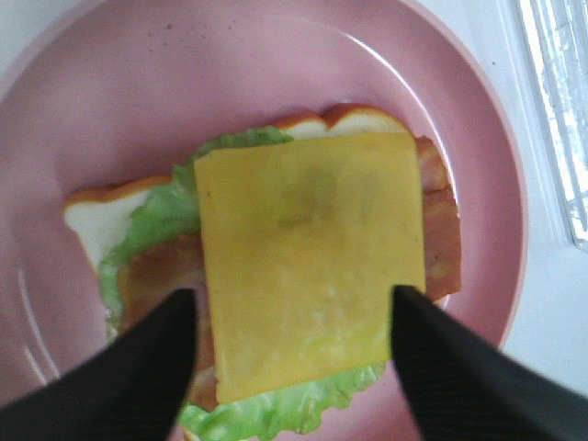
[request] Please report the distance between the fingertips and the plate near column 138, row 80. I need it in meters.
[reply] 0.095 meters
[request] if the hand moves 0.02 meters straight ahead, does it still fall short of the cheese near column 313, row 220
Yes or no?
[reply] yes
